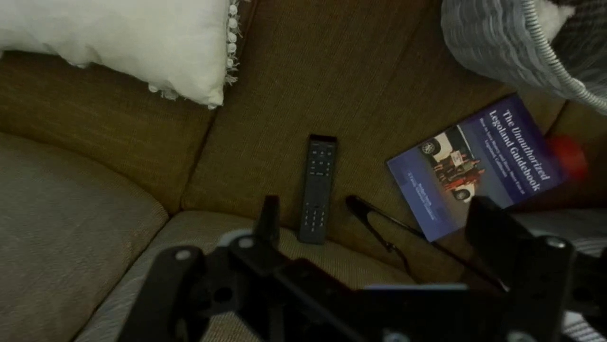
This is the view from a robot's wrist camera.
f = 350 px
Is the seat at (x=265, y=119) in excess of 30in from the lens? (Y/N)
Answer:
N
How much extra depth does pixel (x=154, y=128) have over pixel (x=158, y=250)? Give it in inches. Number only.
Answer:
3.3
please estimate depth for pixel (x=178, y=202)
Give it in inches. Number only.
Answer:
24.7
